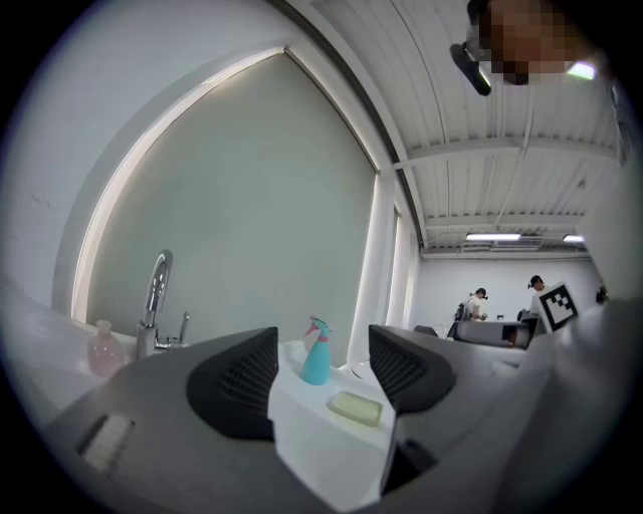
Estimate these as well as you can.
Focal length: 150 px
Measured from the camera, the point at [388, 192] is 154 centimetres away.
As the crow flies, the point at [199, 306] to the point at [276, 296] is 32 centimetres.
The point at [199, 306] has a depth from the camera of 41 centimetres.
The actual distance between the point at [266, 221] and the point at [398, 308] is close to 213 centimetres.
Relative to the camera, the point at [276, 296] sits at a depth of 65 centimetres.
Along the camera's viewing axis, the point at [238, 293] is 52 centimetres out.
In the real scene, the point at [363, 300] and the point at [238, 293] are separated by 105 centimetres, point to point.
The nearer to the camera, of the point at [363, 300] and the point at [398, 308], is the point at [363, 300].
